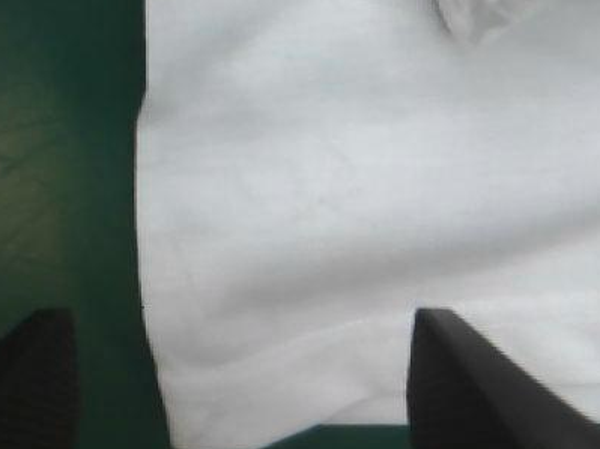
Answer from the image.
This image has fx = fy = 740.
Depth aside, aligning with the T-shirt located at (369, 218) needs a move of 1.0 inches right and 0.2 inches up.
Looking down the gripper's axis, the fingertips are behind the T-shirt located at (369, 218) by 1.7 inches.
